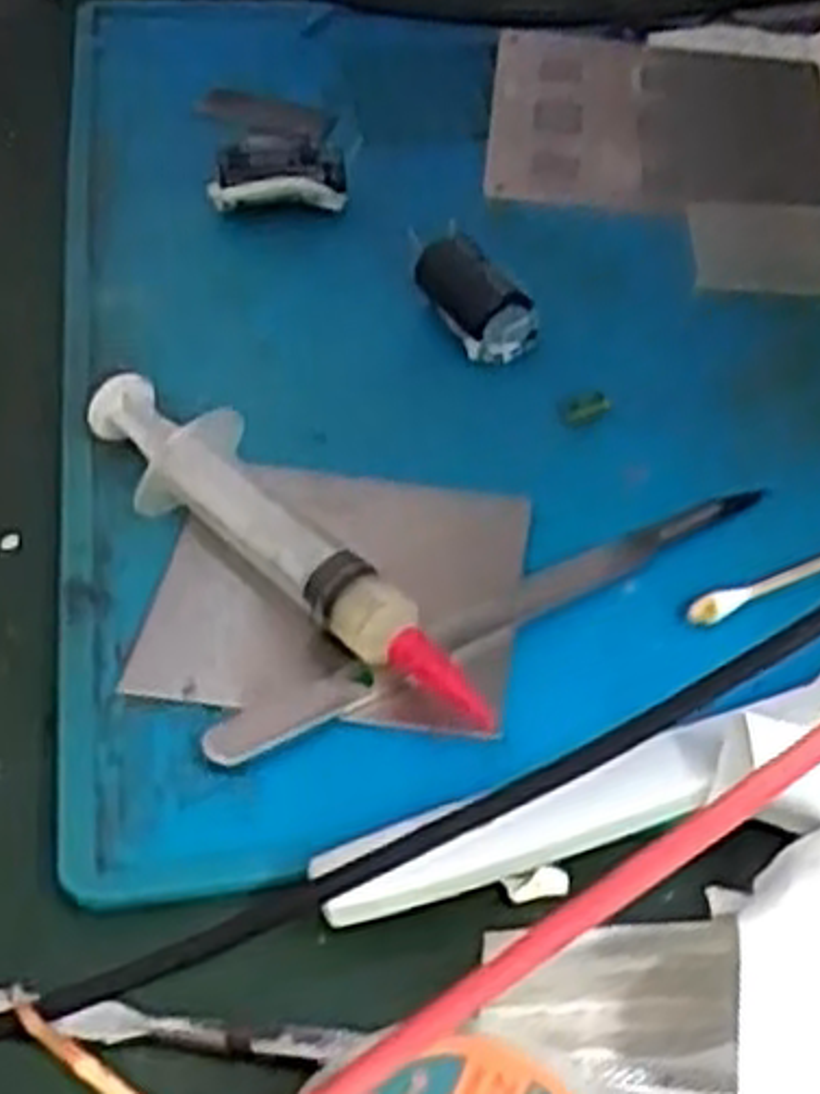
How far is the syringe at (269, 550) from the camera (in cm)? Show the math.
Edge pixels: (91, 428), (484, 698)
True size ≈ 8.9 cm
Size in pixels = sqrt((484 - 91)^2 + (698 - 428)^2) = 477 px
Focal length ≈ 1490 px
Distance = focal length * true size / size in pixels = 1490 * 8.9 / 477 = 27.8 cm
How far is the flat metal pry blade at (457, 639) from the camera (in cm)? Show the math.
Edge pixels: (202, 756), (764, 494)
True size ≈ 11.8 cm
Size in pixels = sqrt((764 - 202)^2 + (756 - 494)^2) = 620 px
Distance = focal length * true size / size in pixels = 1490 * 11.8 / 620 = 28.4 cm
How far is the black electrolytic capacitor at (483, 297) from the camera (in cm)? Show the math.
Edge pixels: (436, 237), (520, 356)
True size ≈ 3.4 cm
Size in pixels = sqrt((520 - 436)^2 + (356 - 237)^2) = 146 px
Distance = focal length * true size / size in pixels = 1490 * 3.4 / 146 = 34.7 cm
